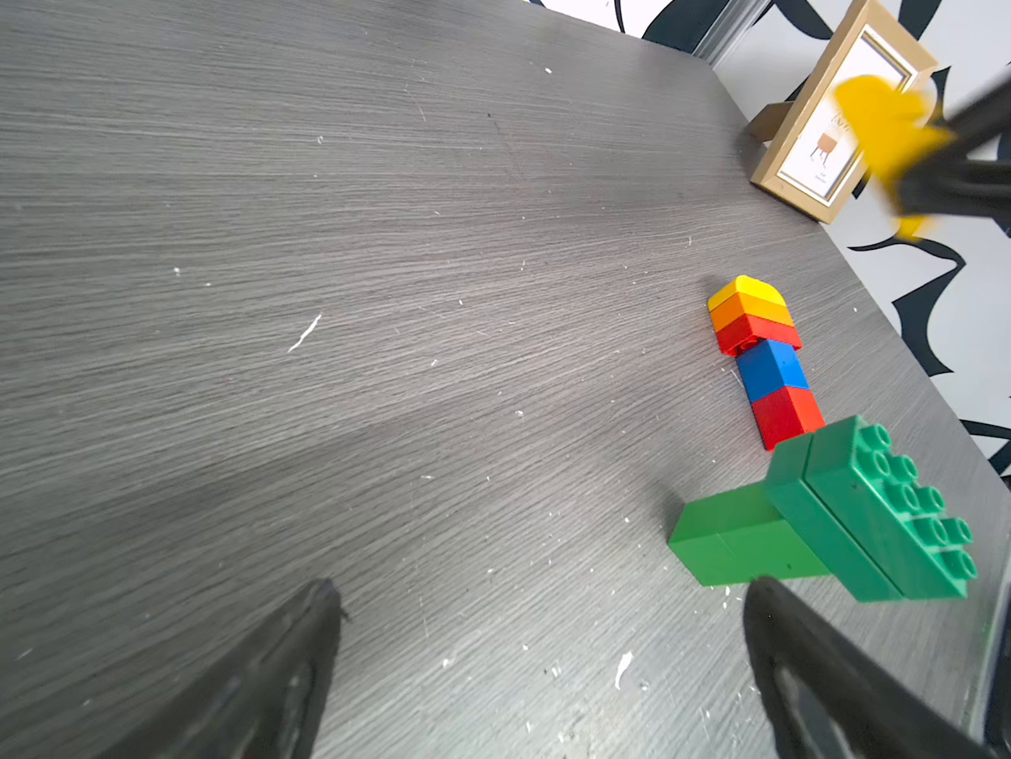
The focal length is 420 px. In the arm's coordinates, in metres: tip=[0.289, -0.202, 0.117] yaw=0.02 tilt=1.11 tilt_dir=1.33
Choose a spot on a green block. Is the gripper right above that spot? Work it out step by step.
Green block: at (732, 541)
Going straight down, the gripper lands at: (422, 628)
Error right in the image ≈ 0.138 m
Error up in the image ≈ 0.035 m
Image right, in the arm's axes = (cos(yaw), sin(yaw)) = (cos(0.02), sin(0.02)) = (1.000, 0.020)
Image up, in the arm's axes = (-sin(yaw), cos(yaw)) = (-0.020, 1.000)
Move = error right * image right + error up * image up = 0.138 * (1.000, 0.020) + 0.035 * (-0.020, 1.000) = (0.137, 0.038) m
Goal = tip + move = (0.289, -0.202) + (0.137, 0.038) = (0.426, -0.164) m
Length of the move = sqrt(0.137^2 + 0.038^2) = 0.142 m
Lined up (within 0.02 m)? 0.142 >= 0.02, so no
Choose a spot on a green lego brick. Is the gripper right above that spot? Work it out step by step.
Green lego brick: at (867, 481)
Going straight down, the gripper lands at: (422, 628)
Error right in the image ≈ 0.134 m
Error up in the image ≈ 0.042 m
Image right, in the arm's axes = (cos(yaw), sin(yaw)) = (cos(0.02), sin(0.02)) = (1.000, 0.020)
Image up, in the arm's axes = (-sin(yaw), cos(yaw)) = (-0.020, 1.000)
Move = error right * image right + error up * image up = 0.134 * (1.000, 0.020) + 0.042 * (-0.020, 1.000) = (0.133, 0.045) m
Goal = tip + move = (0.289, -0.202) + (0.133, 0.045) = (0.422, -0.157) m
Length of the move = sqrt(0.133^2 + 0.045^2) = 0.140 m
Lined up (within 0.02 m)? 0.140 >= 0.02, so no
